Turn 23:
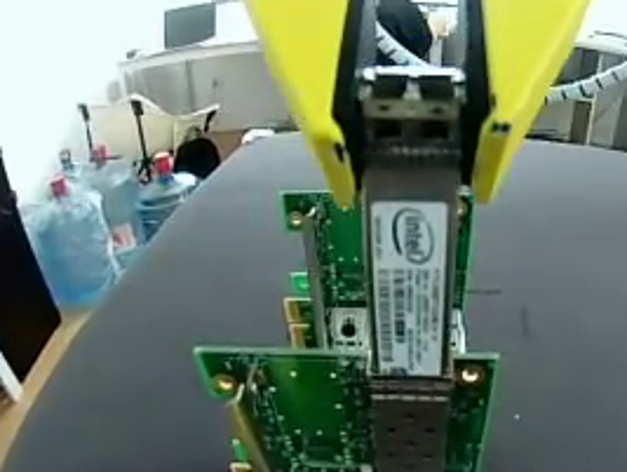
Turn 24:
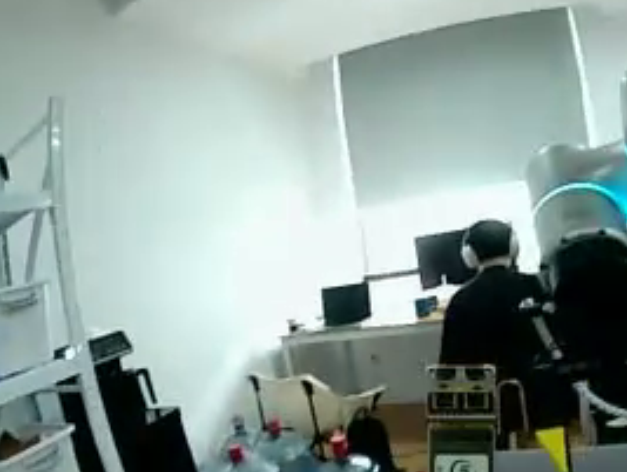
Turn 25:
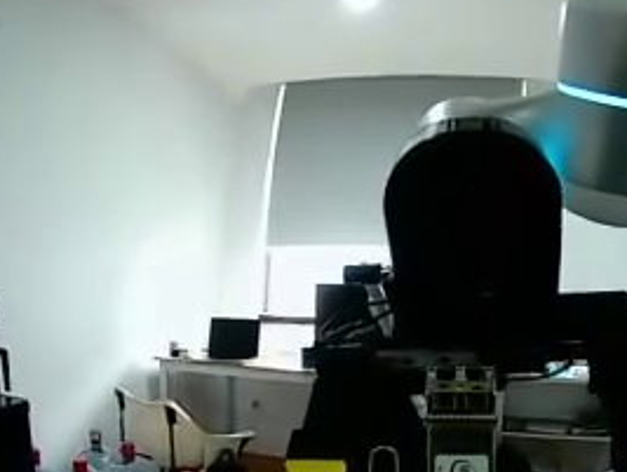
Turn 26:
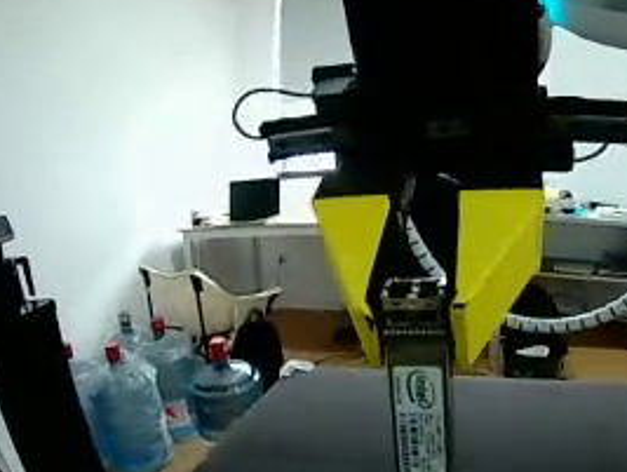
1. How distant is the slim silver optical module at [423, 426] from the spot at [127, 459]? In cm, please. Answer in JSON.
{"value_cm": 185.1}
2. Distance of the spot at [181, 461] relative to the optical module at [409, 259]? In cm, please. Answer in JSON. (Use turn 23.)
{"value_cm": 23.5}
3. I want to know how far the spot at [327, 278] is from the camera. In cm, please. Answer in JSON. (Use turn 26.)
{"value_cm": 325.5}
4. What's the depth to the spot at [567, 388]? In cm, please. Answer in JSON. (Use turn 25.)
{"value_cm": 233.9}
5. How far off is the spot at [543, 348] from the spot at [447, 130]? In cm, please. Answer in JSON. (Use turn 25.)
{"value_cm": 9.3}
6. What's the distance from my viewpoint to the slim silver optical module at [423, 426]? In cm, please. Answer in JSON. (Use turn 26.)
{"value_cm": 10.3}
